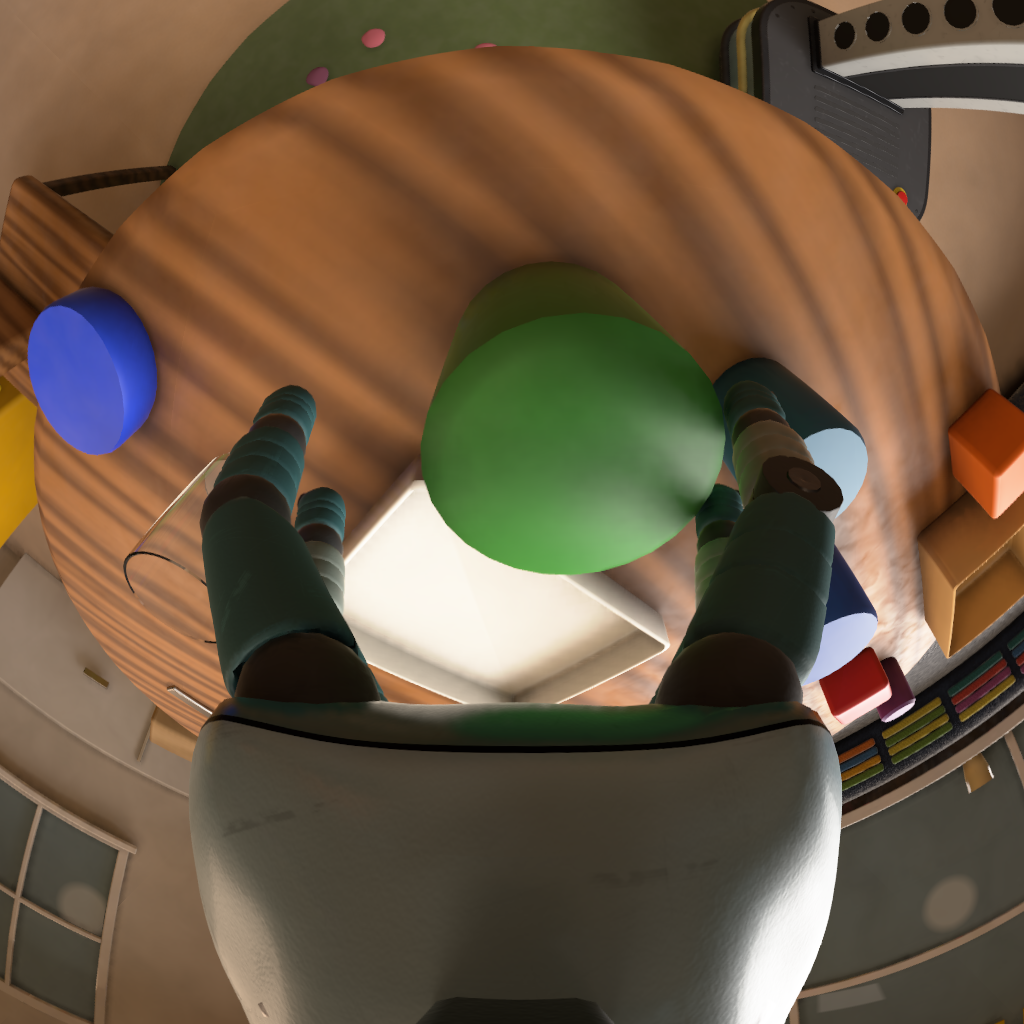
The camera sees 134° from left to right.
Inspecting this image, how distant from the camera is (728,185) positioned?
0.446ft

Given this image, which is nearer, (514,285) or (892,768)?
(514,285)

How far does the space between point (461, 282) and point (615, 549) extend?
0.420ft

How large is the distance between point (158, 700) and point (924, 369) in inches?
38.30

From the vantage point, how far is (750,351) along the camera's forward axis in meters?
0.19

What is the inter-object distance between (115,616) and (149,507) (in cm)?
24.6

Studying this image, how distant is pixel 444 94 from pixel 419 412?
0.493 ft

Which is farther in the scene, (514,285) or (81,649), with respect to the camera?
(81,649)

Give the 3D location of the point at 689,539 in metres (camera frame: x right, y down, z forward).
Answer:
(0.114, 0.018, 0.267)

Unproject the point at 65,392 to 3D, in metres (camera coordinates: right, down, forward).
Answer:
(-0.257, -0.069, 0.152)

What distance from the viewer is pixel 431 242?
15.8 cm

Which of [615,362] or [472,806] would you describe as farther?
[615,362]

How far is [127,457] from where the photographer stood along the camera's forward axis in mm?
219

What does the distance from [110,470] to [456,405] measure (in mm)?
306

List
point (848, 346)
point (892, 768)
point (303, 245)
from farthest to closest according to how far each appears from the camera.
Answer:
1. point (892, 768)
2. point (848, 346)
3. point (303, 245)

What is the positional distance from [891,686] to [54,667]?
321.6 centimetres

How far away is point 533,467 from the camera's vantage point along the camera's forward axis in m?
0.11

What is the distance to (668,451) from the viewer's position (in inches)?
4.29

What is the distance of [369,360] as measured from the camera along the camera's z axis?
19.2 centimetres

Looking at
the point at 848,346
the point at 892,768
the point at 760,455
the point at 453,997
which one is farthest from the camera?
the point at 892,768

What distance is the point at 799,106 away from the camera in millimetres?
389

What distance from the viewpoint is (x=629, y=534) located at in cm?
12.8

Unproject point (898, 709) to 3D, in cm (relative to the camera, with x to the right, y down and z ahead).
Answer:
(49.2, 25.2, 36.4)
